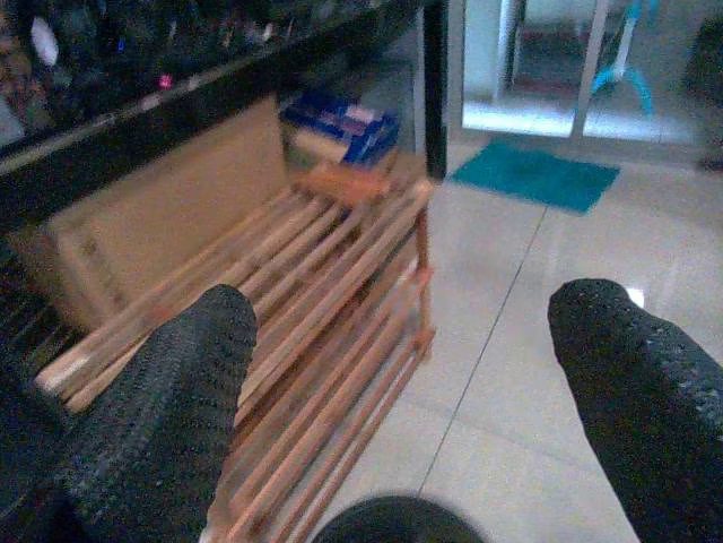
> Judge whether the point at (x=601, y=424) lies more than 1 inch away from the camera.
yes
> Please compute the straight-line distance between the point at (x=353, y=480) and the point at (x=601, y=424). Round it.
about 90 centimetres
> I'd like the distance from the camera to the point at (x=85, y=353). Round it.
about 60 centimetres
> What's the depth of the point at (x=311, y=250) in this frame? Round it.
about 78 centimetres
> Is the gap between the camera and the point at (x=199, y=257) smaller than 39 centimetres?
no
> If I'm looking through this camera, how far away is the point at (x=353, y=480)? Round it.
about 89 centimetres
